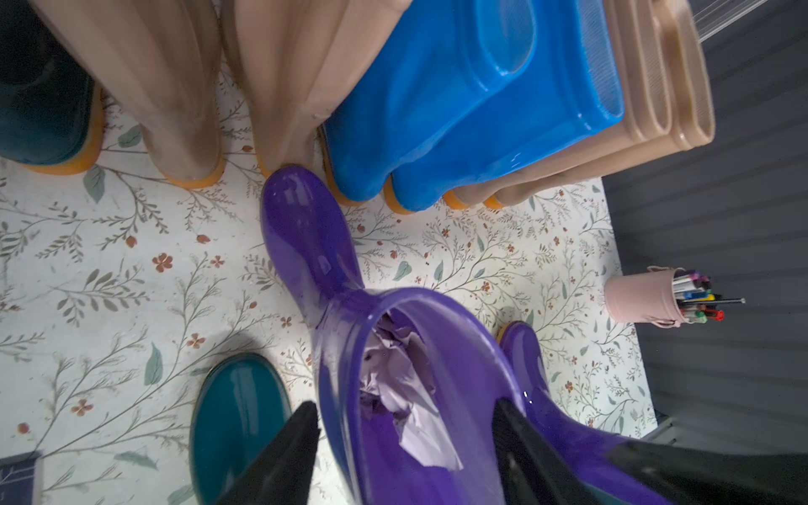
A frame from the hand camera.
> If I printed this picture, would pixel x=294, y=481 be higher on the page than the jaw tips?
Nope
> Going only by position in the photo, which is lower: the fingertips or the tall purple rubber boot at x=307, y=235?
The fingertips
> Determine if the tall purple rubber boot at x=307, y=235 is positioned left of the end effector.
Yep
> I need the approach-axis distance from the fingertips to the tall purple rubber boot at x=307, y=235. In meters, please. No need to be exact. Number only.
0.18
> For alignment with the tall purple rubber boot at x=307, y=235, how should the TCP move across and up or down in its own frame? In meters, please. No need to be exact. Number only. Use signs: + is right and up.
-0.09, -0.02
